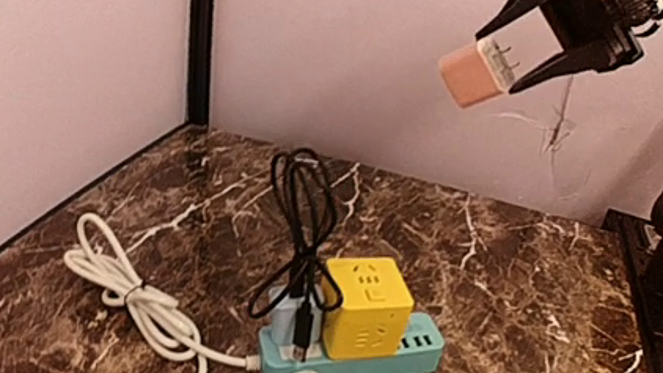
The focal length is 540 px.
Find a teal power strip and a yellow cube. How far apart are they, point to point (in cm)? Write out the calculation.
Teal power strip: at (420, 351), depth: about 44.8 cm
Yellow cube: at (368, 328), depth: about 41.1 cm
Offset in the image plane: about 5.6 cm
Depth offset = 44.8 - 41.1 = 3.7 cm
Total distance = sqrt(offset in the image plane^2 + depth offset^2) = sqrt(5.6^2 + 3.7^2) = 6.7 cm
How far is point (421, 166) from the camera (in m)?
0.873
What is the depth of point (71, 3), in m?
0.580
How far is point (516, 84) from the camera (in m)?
0.391
